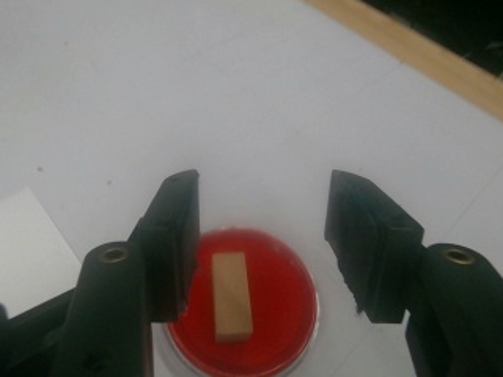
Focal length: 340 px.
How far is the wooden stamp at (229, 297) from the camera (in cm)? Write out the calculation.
Actual span ≈ 1.5 cm
Endpoints: (213, 298), (249, 296)
Span in the image = √((249 - 213)² + (298 - 296)²) = 36 px
Depth = focal length × actual span / span in the image = 340 × 1.5 / 36 = 14.2 cm
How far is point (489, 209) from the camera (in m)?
0.233
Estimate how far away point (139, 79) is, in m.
0.273
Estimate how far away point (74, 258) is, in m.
0.185
